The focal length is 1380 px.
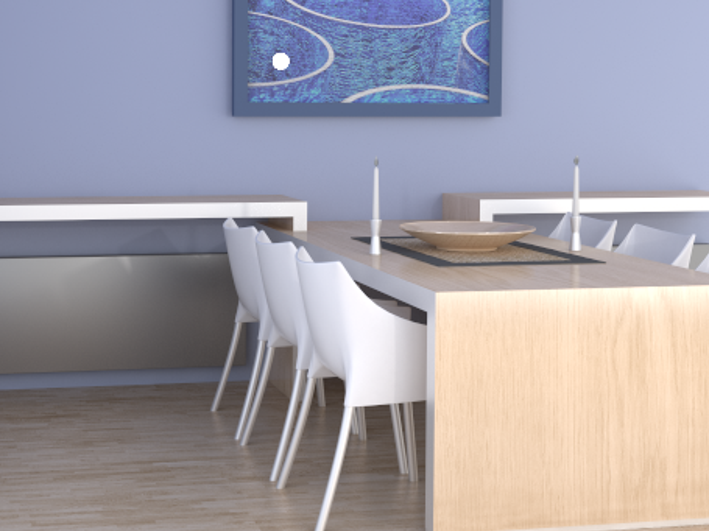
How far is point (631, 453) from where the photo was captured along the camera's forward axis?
4.20 metres

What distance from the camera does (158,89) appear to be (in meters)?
6.00

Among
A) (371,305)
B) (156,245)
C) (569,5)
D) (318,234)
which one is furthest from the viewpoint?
(569,5)

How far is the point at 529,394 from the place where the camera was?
4.09 m

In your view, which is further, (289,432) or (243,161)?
(243,161)

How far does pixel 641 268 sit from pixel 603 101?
2.17 m

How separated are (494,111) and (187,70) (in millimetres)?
1427

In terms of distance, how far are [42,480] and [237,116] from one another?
6.84ft

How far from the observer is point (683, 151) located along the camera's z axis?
676 centimetres

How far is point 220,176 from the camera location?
6.13m

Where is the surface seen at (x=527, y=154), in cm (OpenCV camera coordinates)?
(80, -52, 653)

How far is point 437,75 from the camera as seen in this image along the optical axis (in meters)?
6.29

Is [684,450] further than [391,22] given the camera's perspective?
No

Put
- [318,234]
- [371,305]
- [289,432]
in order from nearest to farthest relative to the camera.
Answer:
[371,305], [289,432], [318,234]

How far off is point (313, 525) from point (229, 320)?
208cm

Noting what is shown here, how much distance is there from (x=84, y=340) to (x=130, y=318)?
0.71 feet

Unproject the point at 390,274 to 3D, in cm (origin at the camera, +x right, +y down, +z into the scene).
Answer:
(11, 3, 436)

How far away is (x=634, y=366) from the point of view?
418cm

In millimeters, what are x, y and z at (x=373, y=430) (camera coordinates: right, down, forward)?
(67, 630, 5377)

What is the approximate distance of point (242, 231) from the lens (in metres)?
5.19

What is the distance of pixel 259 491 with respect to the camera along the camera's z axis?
4509 millimetres

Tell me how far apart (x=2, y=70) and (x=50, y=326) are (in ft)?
3.68

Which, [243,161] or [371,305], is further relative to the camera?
[243,161]
